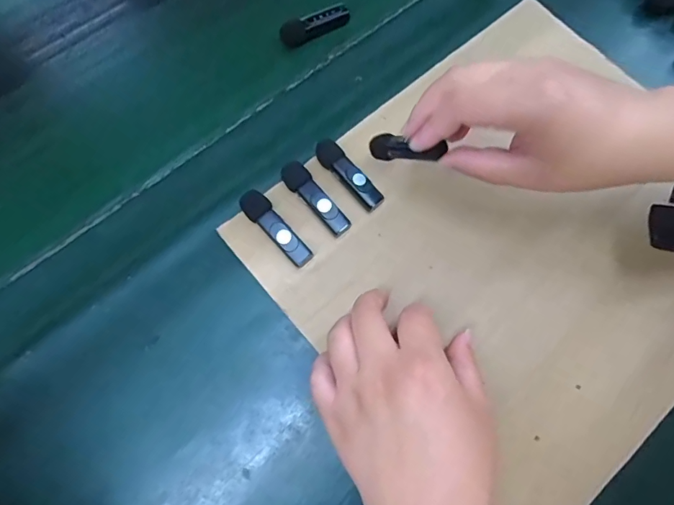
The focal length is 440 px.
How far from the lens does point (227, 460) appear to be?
0.919 ft

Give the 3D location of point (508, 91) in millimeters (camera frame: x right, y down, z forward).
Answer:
(88, -83, 225)

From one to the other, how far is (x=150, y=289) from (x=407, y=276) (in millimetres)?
183

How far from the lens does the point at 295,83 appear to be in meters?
0.38

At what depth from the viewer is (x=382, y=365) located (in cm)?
23.5

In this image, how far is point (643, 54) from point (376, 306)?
35.7 centimetres

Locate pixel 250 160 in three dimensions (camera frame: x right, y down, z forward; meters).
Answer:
(-0.068, -0.073, 0.345)

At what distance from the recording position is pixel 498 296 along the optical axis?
31.4cm

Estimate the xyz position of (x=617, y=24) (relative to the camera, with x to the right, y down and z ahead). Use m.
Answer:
(0.259, -0.211, 0.406)

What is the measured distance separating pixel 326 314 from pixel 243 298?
60 mm

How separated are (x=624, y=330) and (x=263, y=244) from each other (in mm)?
260

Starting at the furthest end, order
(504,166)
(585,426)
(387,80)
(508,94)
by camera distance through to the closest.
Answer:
1. (387,80)
2. (585,426)
3. (504,166)
4. (508,94)

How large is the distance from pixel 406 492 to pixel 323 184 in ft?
0.69

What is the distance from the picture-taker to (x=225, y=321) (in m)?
0.30

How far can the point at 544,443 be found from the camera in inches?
11.25

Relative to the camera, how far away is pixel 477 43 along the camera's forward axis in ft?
1.25

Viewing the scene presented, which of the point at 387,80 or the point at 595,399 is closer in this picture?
the point at 595,399

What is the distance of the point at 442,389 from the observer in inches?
8.79

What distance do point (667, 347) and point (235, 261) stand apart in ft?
1.00

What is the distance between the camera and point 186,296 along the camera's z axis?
12.19 inches

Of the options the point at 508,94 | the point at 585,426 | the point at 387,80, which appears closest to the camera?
the point at 508,94

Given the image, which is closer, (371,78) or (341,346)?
(341,346)

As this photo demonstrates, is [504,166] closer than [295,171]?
Yes
